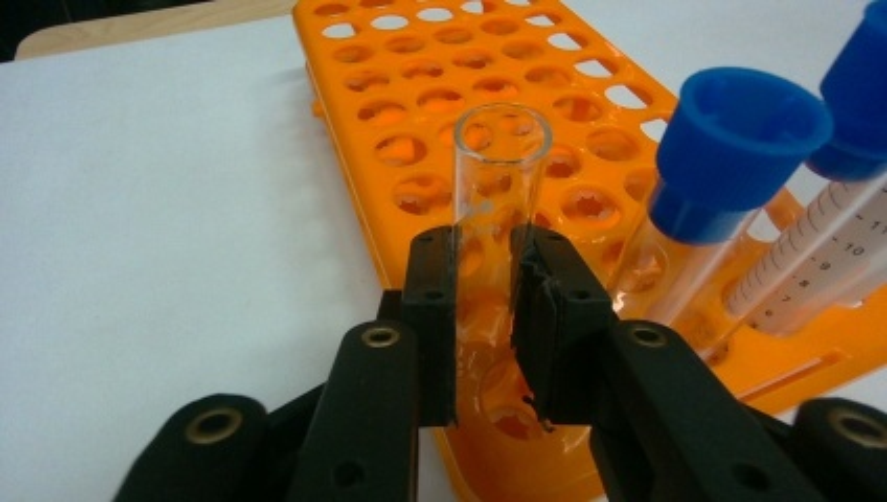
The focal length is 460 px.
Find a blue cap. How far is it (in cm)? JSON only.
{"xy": [749, 124], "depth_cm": 5.4}
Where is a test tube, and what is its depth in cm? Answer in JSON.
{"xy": [503, 132], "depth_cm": 7.2}
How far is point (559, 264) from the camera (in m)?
0.083
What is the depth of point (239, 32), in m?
0.300
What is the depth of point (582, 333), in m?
0.074
